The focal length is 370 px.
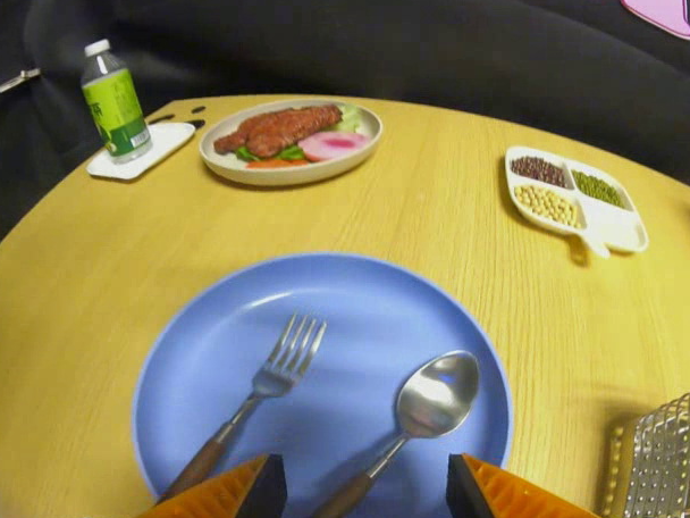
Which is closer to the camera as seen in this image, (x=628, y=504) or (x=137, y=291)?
(x=628, y=504)

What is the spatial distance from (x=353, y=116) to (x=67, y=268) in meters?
0.38

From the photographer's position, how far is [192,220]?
1.066 ft

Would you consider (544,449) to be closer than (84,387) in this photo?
Yes

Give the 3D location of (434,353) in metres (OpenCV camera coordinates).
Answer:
(0.053, 0.064, 0.210)

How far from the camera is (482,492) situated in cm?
9.3

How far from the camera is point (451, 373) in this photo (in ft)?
0.65

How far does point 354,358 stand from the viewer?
211mm

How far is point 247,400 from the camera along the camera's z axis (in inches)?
7.35

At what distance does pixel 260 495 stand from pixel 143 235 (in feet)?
0.96

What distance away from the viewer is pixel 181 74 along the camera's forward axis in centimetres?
58.8

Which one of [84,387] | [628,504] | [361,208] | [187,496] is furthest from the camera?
[361,208]

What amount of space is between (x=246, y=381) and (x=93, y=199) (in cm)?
35.5

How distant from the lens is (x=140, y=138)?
1.345 ft

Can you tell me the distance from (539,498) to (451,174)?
0.35 m

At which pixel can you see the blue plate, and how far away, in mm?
[365,289], 239 mm

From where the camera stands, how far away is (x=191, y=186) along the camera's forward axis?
370mm

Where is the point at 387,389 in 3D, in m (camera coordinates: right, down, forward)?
(0.023, 0.083, 0.195)
